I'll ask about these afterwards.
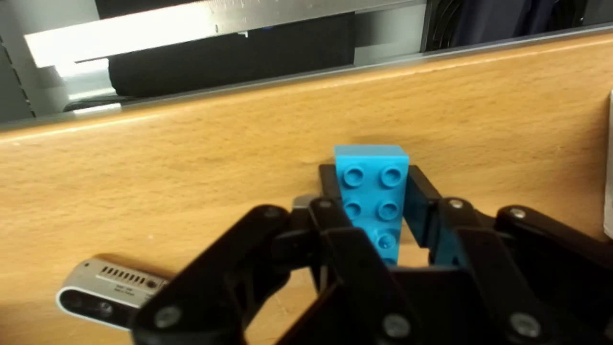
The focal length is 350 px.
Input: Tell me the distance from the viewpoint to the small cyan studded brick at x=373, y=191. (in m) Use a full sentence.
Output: The depth of the small cyan studded brick at x=373, y=191 is 0.161 meters.
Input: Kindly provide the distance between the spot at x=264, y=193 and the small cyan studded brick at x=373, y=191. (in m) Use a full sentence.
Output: Going straight from the spot at x=264, y=193 to the small cyan studded brick at x=373, y=191 covers 0.067 meters.
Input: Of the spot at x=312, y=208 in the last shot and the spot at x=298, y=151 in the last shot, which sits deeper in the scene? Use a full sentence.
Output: Of the spot at x=312, y=208 in the last shot and the spot at x=298, y=151 in the last shot, the more remote from the camera is the spot at x=298, y=151 in the last shot.
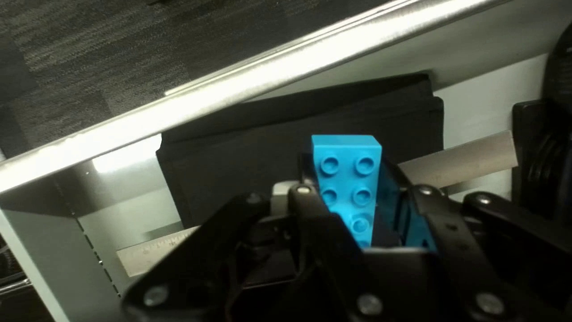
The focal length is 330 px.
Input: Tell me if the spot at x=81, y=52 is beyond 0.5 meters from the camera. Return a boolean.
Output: True
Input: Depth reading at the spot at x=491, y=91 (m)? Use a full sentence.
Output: The range from the camera to the spot at x=491, y=91 is 0.275 meters.
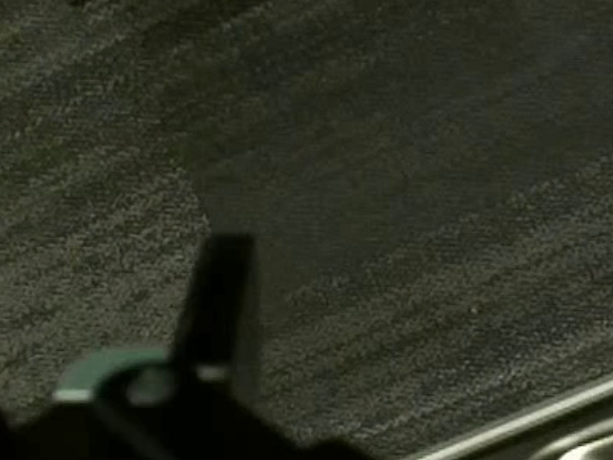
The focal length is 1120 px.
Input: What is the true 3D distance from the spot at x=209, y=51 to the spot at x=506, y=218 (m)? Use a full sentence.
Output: Taking depth into account, the spot at x=209, y=51 and the spot at x=506, y=218 are 0.313 meters apart.
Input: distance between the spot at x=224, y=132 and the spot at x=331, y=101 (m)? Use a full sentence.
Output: The spot at x=224, y=132 and the spot at x=331, y=101 sit about 0.105 meters from each other.
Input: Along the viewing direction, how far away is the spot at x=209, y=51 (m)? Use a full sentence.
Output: The camera sees the spot at x=209, y=51 at a depth of 1.044 meters.
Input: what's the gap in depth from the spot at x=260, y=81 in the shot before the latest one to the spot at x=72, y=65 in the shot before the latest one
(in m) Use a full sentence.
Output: The extra depth of the spot at x=72, y=65 in the shot before the latest one over the spot at x=260, y=81 in the shot before the latest one is 0.812 meters.
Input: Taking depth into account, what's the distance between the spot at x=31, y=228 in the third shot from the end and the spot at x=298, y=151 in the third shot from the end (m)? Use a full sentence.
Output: The real-world distance between the spot at x=31, y=228 in the third shot from the end and the spot at x=298, y=151 in the third shot from the end is approximately 0.171 meters.
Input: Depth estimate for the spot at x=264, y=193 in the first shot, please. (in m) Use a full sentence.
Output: The scene depth at the spot at x=264, y=193 in the first shot is 0.199 meters.
